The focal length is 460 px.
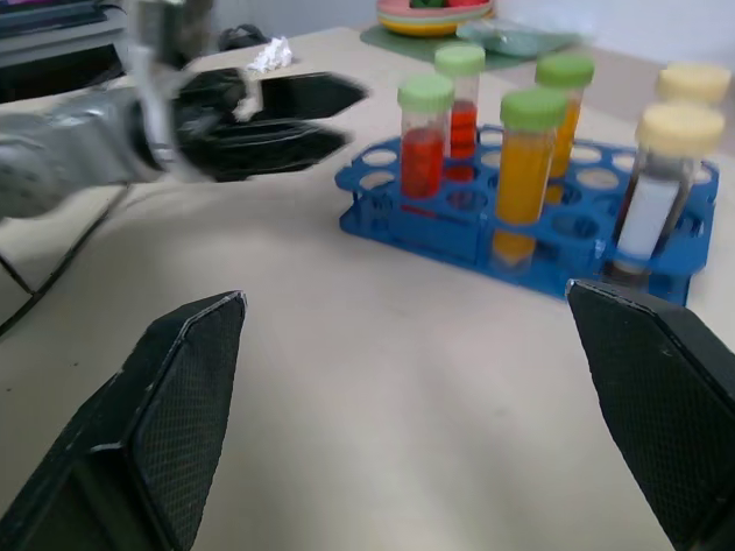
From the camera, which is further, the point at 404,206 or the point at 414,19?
the point at 414,19

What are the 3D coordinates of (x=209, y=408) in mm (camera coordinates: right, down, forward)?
(-27, 22, 77)

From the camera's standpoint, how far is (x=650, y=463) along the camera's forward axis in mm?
73

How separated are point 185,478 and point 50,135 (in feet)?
0.906

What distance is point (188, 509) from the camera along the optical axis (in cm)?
6.8

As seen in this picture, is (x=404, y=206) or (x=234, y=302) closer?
(x=234, y=302)

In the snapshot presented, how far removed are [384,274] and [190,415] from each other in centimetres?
25.2

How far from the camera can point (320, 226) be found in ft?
1.197

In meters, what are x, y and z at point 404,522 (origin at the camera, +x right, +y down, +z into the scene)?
(0.015, 0.104, 0.192)

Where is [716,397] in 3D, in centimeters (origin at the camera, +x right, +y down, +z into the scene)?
(4.6, 1.6, 6.1)

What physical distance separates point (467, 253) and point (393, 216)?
0.057 metres

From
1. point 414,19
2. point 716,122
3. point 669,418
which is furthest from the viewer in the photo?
point 414,19

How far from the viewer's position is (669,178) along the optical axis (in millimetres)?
222

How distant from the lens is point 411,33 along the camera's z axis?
0.739 meters

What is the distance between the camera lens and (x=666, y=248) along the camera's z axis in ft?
0.827

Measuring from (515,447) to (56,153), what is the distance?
0.988 ft

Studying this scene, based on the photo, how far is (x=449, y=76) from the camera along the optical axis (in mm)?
307

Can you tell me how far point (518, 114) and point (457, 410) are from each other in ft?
0.508

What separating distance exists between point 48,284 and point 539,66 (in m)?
0.367

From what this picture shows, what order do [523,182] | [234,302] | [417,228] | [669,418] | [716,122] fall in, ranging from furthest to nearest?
[417,228]
[523,182]
[716,122]
[234,302]
[669,418]

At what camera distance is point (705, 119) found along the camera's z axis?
0.683ft

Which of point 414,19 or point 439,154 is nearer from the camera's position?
point 439,154

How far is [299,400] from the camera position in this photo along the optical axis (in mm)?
243
